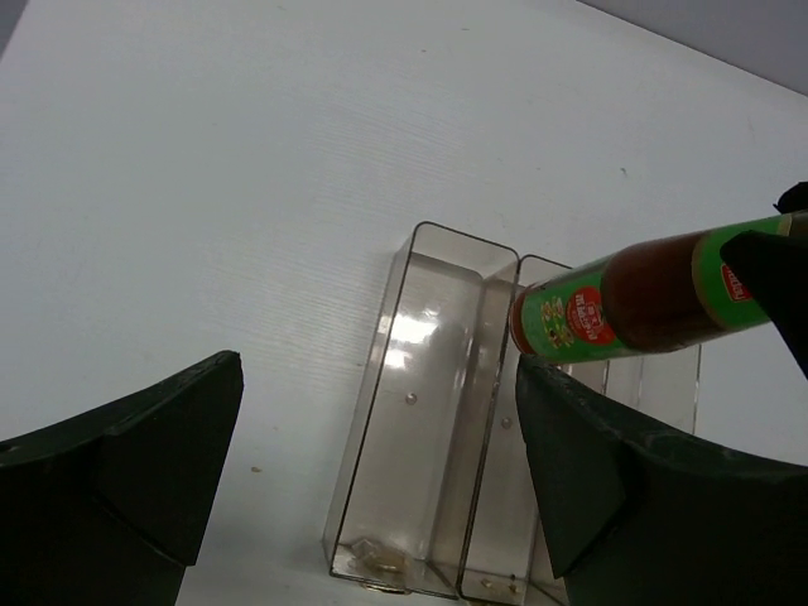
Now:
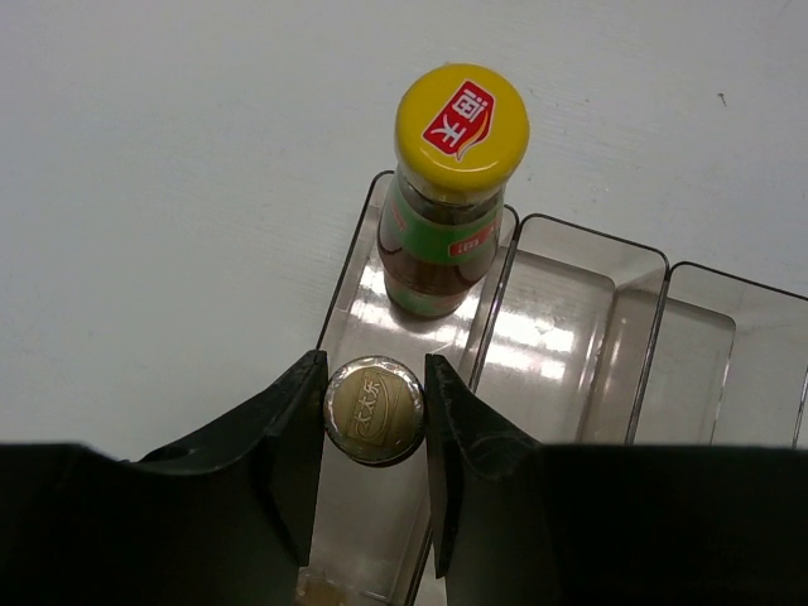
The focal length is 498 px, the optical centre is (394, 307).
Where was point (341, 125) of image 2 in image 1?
[360, 180]
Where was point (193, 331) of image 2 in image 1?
[246, 352]
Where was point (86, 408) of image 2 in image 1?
hidden
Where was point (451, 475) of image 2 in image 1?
on the gripper
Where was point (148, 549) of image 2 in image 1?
on the gripper
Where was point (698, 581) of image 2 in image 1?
on the gripper
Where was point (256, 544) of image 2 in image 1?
on the gripper
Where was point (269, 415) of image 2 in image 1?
on the gripper
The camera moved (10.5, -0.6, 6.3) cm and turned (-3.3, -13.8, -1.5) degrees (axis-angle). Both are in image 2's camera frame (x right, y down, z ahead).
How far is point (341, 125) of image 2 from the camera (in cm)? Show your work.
Match in image 1: (360, 180)
Lens distortion: small
Without the rotation = (360, 180) rotated by (3.3, 13.8, 1.5) degrees = (485, 148)
Disparity in x = 485 - 341 = 144 px
Pixels from centre = 485 - 394 = 91 px
Depth = (focal length · move right - pixels from centre · move ahead) / disparity = (498 · 10.5 - 91 · 6.3) / 144 = (5229 - 573.3) / 144 = 4655.7 / 144 = 32.3 cm
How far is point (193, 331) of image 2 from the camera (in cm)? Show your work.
Match in image 1: (246, 352)
Lens distortion: small
Without the rotation = (246, 352) rotated by (3.3, 13.8, 1.5) degrees = (370, 320)
Disparity in x = 370 - 193 = 177 px
Pixels from centre = 370 - 394 = -24 px
Depth = (focal length · move right - pixels from centre · move ahead) / disparity = (498 · 10.5 - (-24) · 6.3) / 177 = (5229 - (-151.2)) / 177 = 5380.2 / 177 = 30.4 cm
